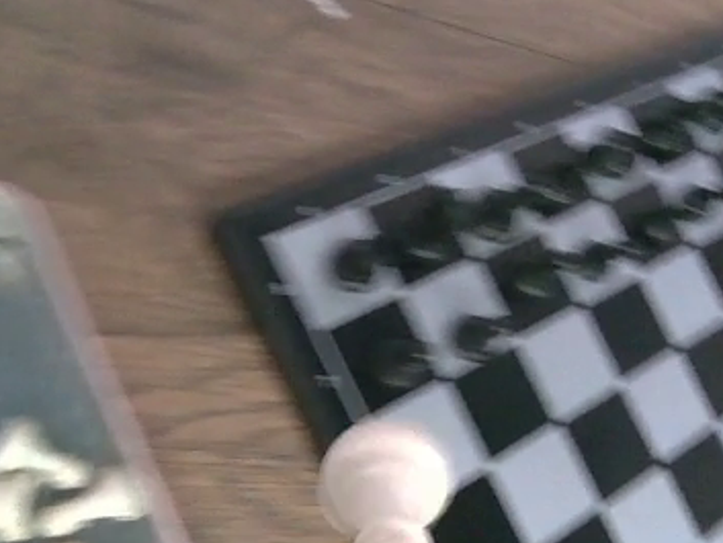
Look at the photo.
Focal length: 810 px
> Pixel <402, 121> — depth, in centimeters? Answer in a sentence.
Pixel <402, 121> has a depth from the camera of 30.3 cm.
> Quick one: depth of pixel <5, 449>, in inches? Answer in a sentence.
The camera sees pixel <5, 449> at a depth of 8.2 in.
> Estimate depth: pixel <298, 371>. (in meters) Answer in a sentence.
Measured from the camera, pixel <298, 371> is 0.245 m away.
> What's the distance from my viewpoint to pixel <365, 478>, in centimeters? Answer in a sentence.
The distance between the lens and pixel <365, 478> is 11.4 cm.
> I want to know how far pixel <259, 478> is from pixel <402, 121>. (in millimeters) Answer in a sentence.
The distance separating pixel <259, 478> and pixel <402, 121> is roughly 140 mm.
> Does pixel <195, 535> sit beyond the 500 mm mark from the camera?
Nope.
